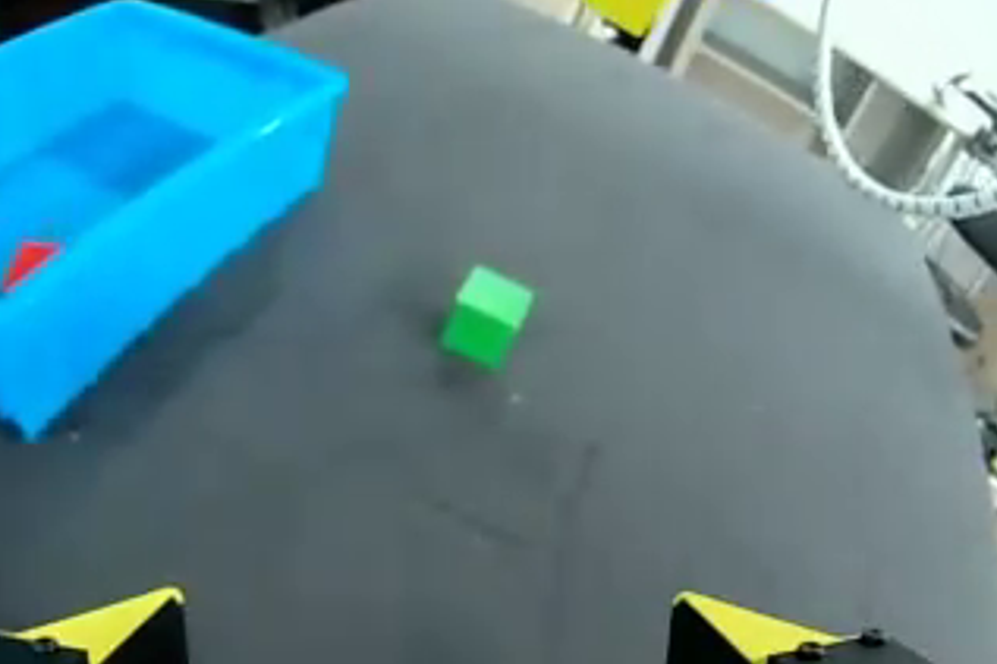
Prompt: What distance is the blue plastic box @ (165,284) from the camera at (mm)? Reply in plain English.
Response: The distance between the lens and the blue plastic box @ (165,284) is 265 millimeters.

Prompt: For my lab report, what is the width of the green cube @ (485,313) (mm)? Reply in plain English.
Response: The green cube @ (485,313) is approximately 33 millimeters in width.

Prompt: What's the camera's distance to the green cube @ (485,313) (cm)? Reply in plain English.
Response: The range from the camera to the green cube @ (485,313) is 29.0 centimeters.

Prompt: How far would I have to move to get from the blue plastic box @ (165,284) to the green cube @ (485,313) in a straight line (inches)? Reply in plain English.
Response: The blue plastic box @ (165,284) and the green cube @ (485,313) are 5.5 inches apart.

